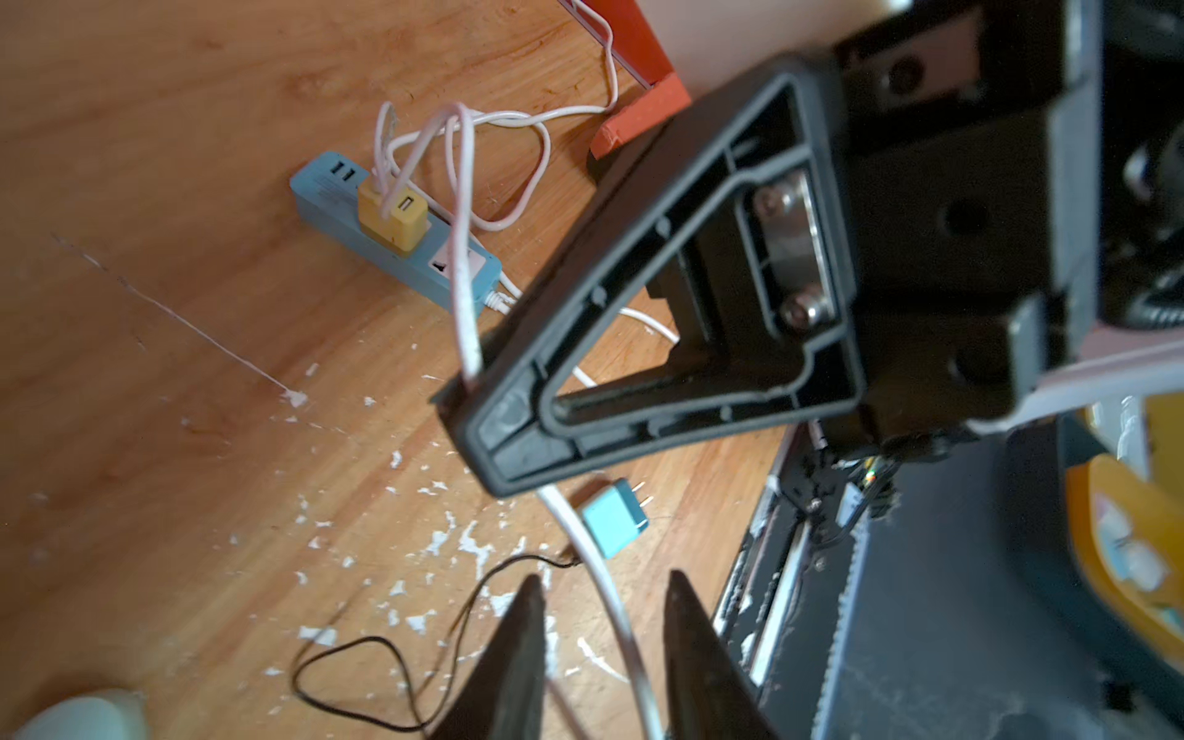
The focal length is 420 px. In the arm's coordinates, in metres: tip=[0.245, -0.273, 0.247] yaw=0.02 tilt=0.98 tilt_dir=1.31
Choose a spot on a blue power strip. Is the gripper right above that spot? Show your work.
Blue power strip: at (327, 183)
Going straight down, the gripper lands at: (473, 580)
Error right in the image ≈ -0.146 m
Error up in the image ≈ 0.255 m
Image right, in the arm's axes = (cos(yaw), sin(yaw)) = (cos(0.02), sin(0.02)) = (1.000, 0.020)
Image up, in the arm's axes = (-sin(yaw), cos(yaw)) = (-0.020, 1.000)
Move = error right × image right + error up × image up = -0.146 × (1.000, 0.020) + 0.255 × (-0.020, 1.000) = (-0.151, 0.252) m
Target = tip + move = (0.245, -0.273) + (-0.151, 0.252) = (0.094, -0.021) m
Length of the move = √((-0.151)² + 0.252²) = 0.294 m
Lined up (within 0.02 m)? 0.294 ≥ 0.02, so no
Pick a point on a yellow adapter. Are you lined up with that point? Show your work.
Yellow adapter: at (401, 229)
Going straight down, the gripper lands at: (473, 580)
Error right in the image ≈ -0.085 m
Error up in the image ≈ 0.210 m
Image right, in the arm's axes = (cos(yaw), sin(yaw)) = (cos(0.02), sin(0.02)) = (1.000, 0.020)
Image up, in the arm's axes = (-sin(yaw), cos(yaw)) = (-0.020, 1.000)
Move = error right × image right + error up × image up = -0.085 × (1.000, 0.020) + 0.210 × (-0.020, 1.000) = (-0.089, 0.208) m
Target = tip + move = (0.245, -0.273) + (-0.089, 0.208) = (0.156, -0.065) m
Length of the move = √((-0.089)² + 0.208²) = 0.226 m
Lined up (within 0.02 m)? 0.226 ≥ 0.02, so no
